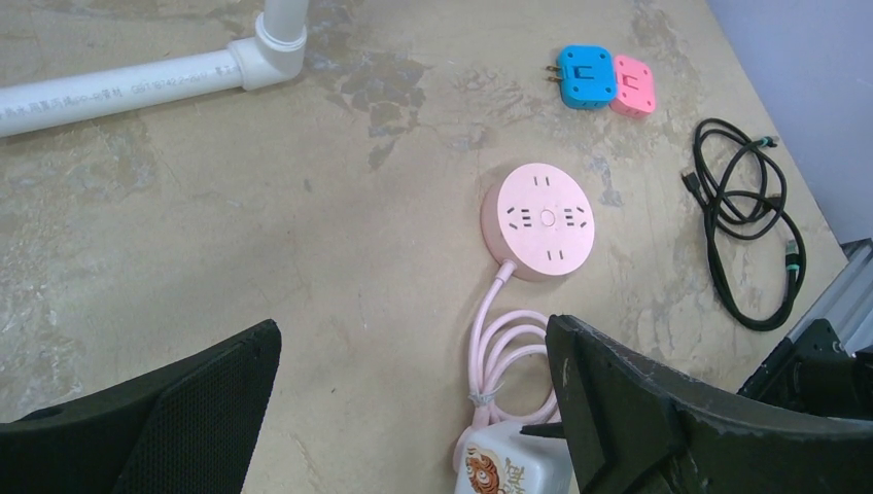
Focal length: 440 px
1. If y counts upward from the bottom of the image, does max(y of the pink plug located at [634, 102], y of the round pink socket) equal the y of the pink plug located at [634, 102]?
yes
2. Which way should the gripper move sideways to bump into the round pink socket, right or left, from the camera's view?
right
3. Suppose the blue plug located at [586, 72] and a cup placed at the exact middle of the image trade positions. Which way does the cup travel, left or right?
right
